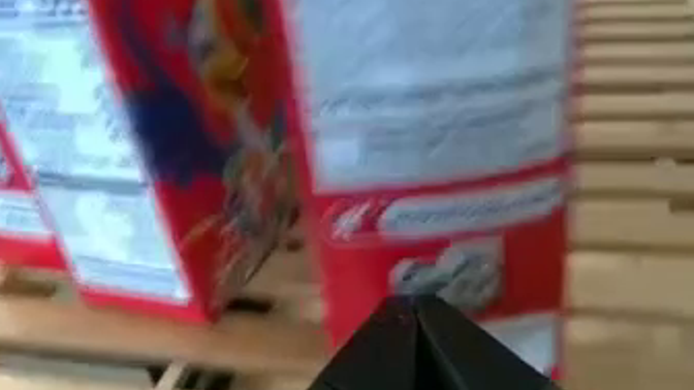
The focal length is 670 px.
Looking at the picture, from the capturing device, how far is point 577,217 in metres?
0.188

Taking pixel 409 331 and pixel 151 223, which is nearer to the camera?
pixel 409 331

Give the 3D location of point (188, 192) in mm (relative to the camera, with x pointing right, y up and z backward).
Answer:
(-37, 0, -156)

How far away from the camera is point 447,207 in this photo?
0.106m

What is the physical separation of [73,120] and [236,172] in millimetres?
43

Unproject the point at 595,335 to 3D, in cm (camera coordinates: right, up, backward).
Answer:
(5.6, -3.2, -14.9)

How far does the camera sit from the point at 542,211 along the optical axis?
0.108m

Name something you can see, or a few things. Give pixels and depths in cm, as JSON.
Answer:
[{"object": "slats", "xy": [684, 186], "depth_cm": 19.3}]

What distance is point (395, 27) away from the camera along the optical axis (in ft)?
0.304

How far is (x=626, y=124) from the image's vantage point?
0.230m

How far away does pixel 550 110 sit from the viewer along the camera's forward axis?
3.94 inches

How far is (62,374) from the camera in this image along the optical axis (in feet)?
0.534

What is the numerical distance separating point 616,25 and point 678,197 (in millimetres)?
148

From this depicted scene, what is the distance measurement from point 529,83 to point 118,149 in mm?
90

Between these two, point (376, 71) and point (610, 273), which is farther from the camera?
point (610, 273)

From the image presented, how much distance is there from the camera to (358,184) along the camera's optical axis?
10.6 cm

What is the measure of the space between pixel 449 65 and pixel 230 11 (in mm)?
86

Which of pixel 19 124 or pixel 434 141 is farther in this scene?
pixel 19 124
